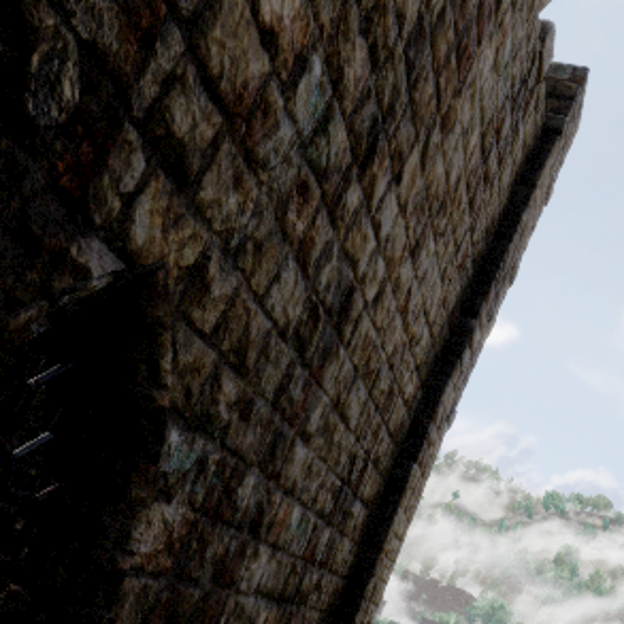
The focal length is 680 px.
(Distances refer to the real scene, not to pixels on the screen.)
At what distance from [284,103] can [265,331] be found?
1.46 meters

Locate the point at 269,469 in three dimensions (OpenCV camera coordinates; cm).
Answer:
(-34, 132, 550)

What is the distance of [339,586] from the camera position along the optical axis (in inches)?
328

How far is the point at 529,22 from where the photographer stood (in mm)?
8637

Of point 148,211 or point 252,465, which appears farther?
point 252,465

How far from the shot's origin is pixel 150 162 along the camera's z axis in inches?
134

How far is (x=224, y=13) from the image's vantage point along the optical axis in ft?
11.9

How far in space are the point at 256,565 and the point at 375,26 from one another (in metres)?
4.29

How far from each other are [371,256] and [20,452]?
11.9 feet

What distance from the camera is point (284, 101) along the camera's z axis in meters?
4.31

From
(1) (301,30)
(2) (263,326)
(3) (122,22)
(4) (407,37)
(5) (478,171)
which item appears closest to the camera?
(3) (122,22)

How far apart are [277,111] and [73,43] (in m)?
1.58

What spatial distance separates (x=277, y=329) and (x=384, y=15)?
2.28 metres

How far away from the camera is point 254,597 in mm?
5901

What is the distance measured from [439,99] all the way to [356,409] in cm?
308

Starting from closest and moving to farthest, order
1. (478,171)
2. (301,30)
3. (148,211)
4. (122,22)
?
(122,22) < (148,211) < (301,30) < (478,171)

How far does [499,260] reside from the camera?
33.6 ft

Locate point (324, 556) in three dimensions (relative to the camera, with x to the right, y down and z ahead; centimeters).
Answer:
(15, 283, 747)

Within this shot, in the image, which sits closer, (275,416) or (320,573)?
(275,416)

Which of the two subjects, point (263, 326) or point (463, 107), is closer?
point (263, 326)

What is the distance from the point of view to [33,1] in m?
2.67

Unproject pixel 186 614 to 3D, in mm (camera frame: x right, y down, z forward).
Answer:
(-929, 2245, 4819)

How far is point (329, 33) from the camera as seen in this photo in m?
4.57
